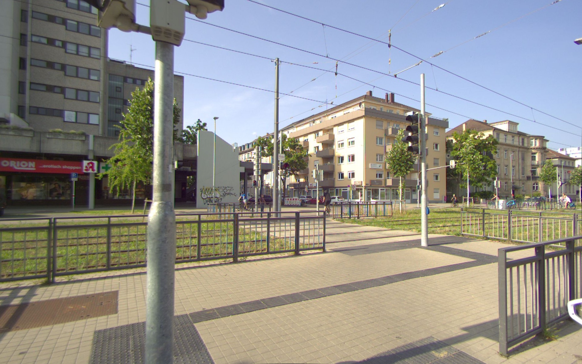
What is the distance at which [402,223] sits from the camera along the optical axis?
13666 millimetres

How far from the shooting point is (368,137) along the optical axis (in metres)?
49.7

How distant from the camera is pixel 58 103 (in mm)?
36613

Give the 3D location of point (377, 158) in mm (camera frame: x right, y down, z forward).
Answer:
(14320, -4187, 50911)

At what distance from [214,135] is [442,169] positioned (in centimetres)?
4468

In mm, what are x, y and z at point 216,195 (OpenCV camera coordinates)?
(-8624, 1174, 33583)

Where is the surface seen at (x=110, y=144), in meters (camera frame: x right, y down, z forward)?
(-17.26, -3.63, 28.15)

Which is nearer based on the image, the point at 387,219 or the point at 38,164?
the point at 387,219

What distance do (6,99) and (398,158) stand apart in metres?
40.9

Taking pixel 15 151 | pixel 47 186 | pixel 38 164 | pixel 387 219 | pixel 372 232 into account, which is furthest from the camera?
pixel 47 186

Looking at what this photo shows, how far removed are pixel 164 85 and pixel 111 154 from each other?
1226 inches

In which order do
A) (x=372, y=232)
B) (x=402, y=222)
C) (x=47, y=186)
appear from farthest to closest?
(x=47, y=186), (x=402, y=222), (x=372, y=232)

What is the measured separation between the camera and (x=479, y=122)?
73.1 meters

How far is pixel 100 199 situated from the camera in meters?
33.6

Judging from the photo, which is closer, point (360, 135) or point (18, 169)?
point (18, 169)

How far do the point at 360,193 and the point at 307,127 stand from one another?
1862 centimetres

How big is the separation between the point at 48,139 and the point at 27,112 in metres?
14.4

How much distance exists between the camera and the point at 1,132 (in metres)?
24.3

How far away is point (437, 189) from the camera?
186 feet

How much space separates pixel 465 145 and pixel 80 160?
118 feet

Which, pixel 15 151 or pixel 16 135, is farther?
pixel 15 151

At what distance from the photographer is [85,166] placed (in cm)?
2688

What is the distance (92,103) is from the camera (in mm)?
38384
